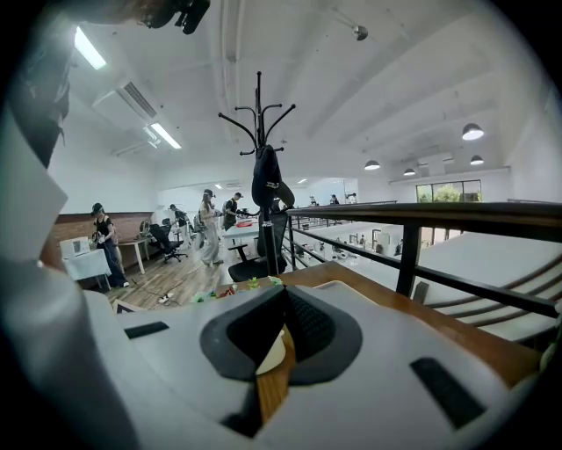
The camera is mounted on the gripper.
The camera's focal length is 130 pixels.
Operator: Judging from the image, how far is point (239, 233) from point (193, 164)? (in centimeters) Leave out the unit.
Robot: 354.7
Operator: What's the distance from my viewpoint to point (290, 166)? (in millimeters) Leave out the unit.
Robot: 4197
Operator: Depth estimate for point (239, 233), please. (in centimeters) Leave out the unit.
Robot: 187.6
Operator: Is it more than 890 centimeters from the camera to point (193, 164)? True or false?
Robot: false
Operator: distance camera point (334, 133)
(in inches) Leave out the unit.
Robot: 146.7
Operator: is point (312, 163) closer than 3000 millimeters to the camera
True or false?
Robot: false
